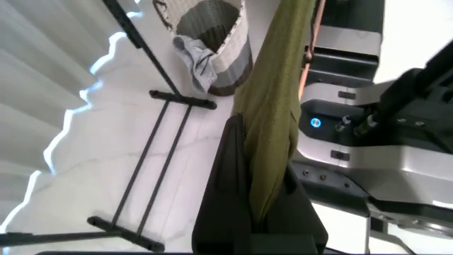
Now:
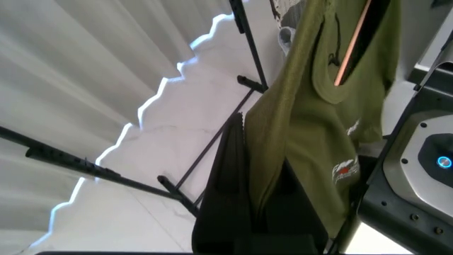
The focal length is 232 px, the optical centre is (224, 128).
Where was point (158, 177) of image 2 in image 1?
[88, 219]
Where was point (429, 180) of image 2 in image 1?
[307, 139]
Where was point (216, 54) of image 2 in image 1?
[122, 74]
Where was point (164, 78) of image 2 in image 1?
[68, 111]
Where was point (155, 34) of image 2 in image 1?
[42, 65]
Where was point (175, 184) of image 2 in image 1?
[110, 220]
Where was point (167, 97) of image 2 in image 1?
[77, 130]
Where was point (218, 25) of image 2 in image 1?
[117, 44]
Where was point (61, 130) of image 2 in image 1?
out of view
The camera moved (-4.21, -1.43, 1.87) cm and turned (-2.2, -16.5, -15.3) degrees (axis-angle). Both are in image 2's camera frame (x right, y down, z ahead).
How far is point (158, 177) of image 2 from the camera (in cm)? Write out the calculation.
In image 1: (88, 219)
Lens distortion: small
Without the rotation = (88, 219) rotated by (2.2, 16.5, 15.3) degrees = (152, 173)
Disparity in x = 152 - 158 = -6 px, too small to triangulate
Depth by eye: about 121.8 cm
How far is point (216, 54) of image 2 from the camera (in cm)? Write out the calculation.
In image 1: (122, 74)
Lens distortion: small
Without the rotation = (122, 74) rotated by (2.2, 16.5, 15.3) degrees = (211, 54)
Disparity in x = 211 - 216 = -5 px, too small to triangulate
Depth by eye: about 152.9 cm
